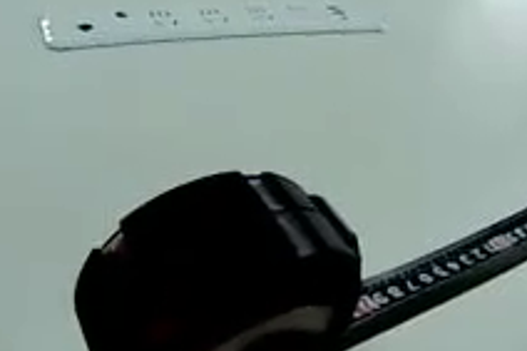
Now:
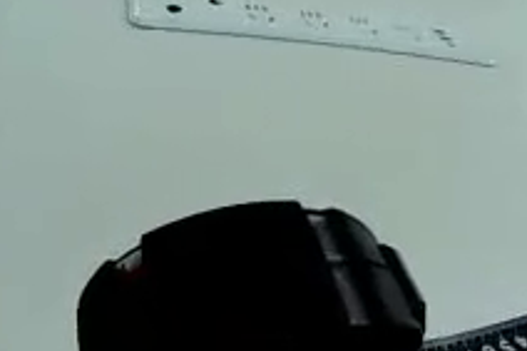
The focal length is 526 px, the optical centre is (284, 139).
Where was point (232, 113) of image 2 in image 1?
[157, 113]
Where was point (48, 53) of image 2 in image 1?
out of view
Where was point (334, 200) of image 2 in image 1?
[266, 166]
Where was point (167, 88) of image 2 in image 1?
[95, 101]
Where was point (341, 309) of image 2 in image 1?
[289, 245]
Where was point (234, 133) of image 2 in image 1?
[163, 130]
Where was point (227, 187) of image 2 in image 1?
[167, 180]
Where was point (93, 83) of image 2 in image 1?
[27, 108]
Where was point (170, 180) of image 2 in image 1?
[115, 182]
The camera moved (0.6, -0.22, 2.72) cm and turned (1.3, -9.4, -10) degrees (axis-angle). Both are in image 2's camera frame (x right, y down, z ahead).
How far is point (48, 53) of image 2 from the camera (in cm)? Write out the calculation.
Same point in image 1: out of view, so can't triangulate
Estimated depth ≈ 25.9 cm
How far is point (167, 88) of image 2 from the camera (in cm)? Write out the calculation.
Same point in image 1: (95, 101)
Lens distortion: too large to triangulate
Estimated depth ≈ 26.6 cm
